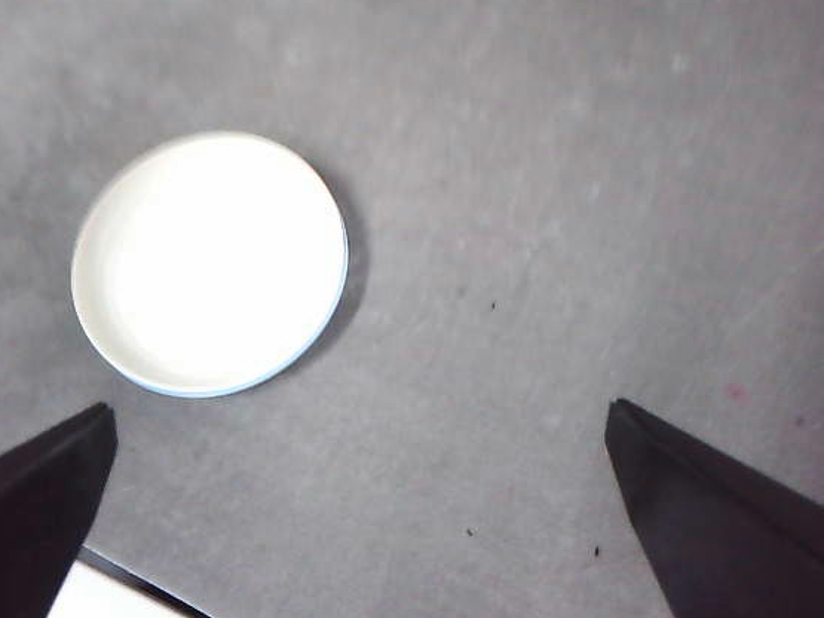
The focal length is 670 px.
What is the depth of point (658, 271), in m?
0.46
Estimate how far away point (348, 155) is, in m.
0.55
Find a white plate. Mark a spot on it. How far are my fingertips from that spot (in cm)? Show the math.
Where the fingertips would meet: pixel (366, 423), depth ≈ 12.3 cm
White plate: pixel (211, 256), depth ≈ 51.0 cm
Forward = object depth - fingertip depth = 51.0 - 12.3 = 38.7 cm
Right of the fingertips ≈ -11.5 cm
Down from the fingertips ≈ -3.4 cm
Total distance = sqrt(forward^2 + right^2 + down^2) = sqrt(38.7^2 + (-11.5)^2 + (-3.4)^2) = 40.5 cm
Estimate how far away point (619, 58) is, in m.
0.55
